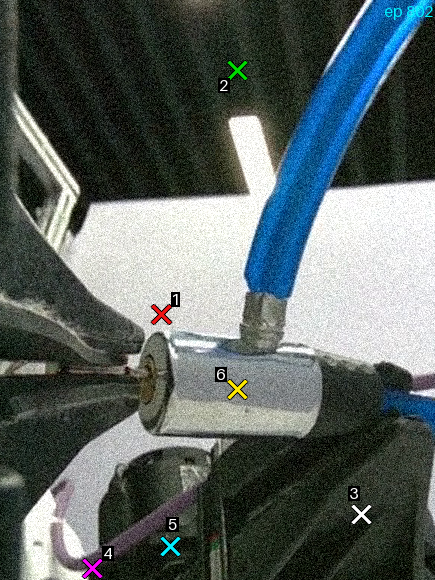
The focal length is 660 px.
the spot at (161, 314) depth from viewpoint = 35.1 inches
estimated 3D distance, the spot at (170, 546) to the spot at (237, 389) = 6.8 inches
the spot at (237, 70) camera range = 113.3 inches
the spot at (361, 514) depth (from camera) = 7.5 inches
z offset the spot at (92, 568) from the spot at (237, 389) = 6.3 inches
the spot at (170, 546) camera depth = 11.6 inches
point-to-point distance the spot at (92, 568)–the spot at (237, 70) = 109.0 inches
